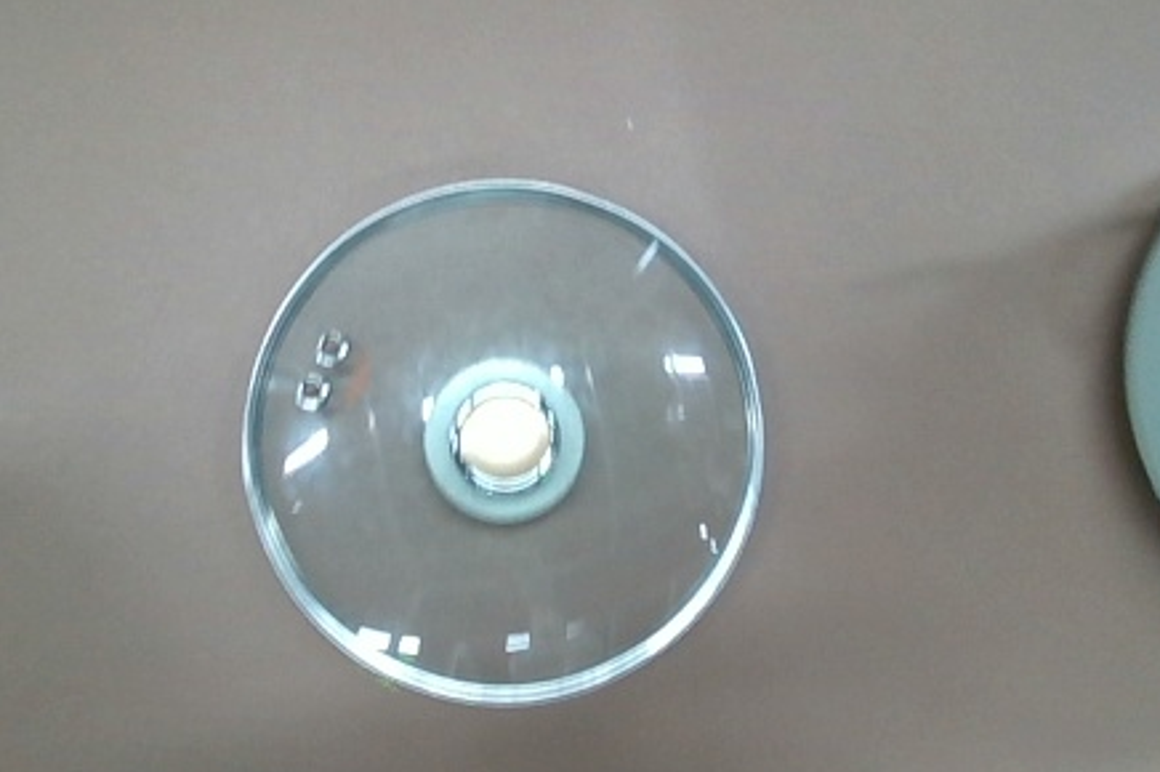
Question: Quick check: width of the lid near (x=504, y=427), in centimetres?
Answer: 24.1 centimetres.

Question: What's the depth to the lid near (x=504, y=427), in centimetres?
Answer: 44.3 centimetres.

